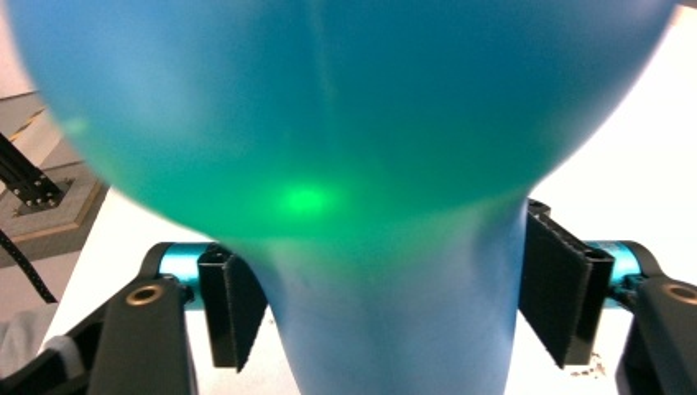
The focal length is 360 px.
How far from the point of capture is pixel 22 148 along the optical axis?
73.05 inches

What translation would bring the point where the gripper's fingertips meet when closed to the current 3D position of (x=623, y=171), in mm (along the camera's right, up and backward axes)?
(151, 21, -92)

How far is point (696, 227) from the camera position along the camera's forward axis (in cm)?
17.2

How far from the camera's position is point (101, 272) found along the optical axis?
213mm

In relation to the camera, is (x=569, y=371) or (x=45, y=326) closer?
(x=569, y=371)

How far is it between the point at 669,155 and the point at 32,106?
3137 millimetres

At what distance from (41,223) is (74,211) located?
0.113 meters

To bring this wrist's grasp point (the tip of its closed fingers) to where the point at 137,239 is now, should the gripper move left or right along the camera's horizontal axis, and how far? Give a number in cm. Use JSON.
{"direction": "left", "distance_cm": 14.4}

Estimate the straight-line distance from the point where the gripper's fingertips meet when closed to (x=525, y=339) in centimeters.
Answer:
8.6

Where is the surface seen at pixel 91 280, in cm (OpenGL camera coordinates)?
(-15.2, -4.9, -20.9)

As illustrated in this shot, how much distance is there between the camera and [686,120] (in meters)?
0.227

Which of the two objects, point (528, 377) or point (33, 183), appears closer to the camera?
point (528, 377)

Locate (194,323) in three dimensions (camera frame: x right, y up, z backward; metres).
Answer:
(-0.077, -0.063, -0.178)

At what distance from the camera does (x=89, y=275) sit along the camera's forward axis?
0.213 m

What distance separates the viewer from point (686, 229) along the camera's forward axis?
172 mm

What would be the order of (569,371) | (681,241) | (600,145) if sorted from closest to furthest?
(569,371), (681,241), (600,145)

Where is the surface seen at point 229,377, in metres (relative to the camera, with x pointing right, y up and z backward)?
(-0.052, -0.079, -0.155)

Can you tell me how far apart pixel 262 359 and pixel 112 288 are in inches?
4.21

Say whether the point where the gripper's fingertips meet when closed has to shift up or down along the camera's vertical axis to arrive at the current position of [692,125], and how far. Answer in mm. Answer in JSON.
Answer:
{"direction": "up", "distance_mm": 51}

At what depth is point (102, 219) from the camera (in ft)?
0.819

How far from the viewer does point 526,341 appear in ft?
0.472

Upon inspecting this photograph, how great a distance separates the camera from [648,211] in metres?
0.183

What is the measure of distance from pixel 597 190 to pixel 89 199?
5.470 ft

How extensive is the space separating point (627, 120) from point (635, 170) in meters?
0.053

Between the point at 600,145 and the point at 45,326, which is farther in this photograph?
the point at 45,326

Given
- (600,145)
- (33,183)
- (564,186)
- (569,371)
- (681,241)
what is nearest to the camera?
(569,371)

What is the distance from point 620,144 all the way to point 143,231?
31.0cm
